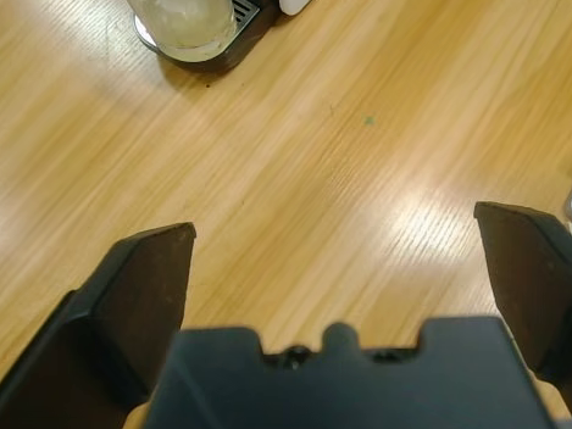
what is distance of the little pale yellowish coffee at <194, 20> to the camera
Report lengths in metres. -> Roughly 0.260 metres from the viewpoint.
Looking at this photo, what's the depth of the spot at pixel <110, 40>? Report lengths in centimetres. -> Roughly 33.7 centimetres from the viewpoint.
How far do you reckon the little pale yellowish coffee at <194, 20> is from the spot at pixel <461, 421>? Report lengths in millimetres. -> I'd say 279 millimetres.
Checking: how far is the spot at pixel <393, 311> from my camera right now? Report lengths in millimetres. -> Maybe 249 millimetres.
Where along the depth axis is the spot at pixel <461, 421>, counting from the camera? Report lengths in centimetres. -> 4.1 centimetres or so.
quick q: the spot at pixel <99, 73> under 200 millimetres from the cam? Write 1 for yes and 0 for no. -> 0
